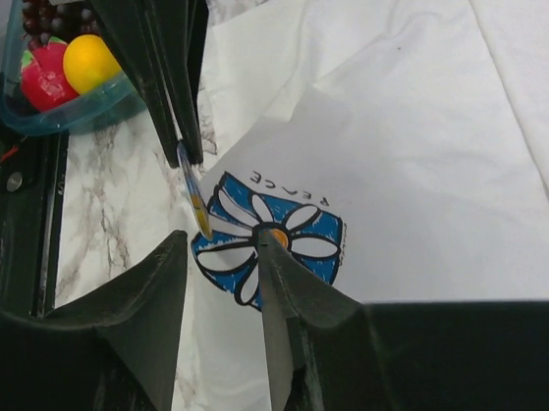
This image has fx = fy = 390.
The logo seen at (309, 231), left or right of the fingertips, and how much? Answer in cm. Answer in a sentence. To line the gripper up with the logo seen at (309, 231), it needs to move 4.6 centimetres to the right.
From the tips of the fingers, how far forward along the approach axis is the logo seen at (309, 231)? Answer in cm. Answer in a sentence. The fingertips would come level with the logo seen at (309, 231) after a forward move of 3.6 centimetres.
